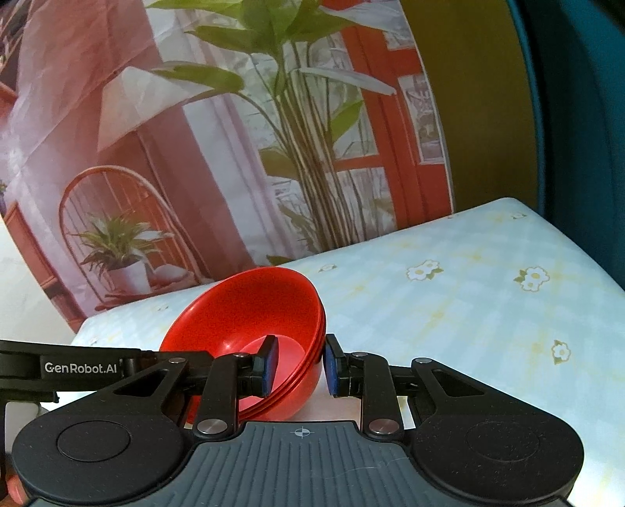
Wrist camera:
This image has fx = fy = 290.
the surface at (414, 148) observed depth ... 40.5 cm
the surface at (341, 288) observed depth ... 36.5 cm
the surface at (48, 245) observed depth ... 62.5 cm
the surface at (220, 322) observed depth ... 21.2 cm
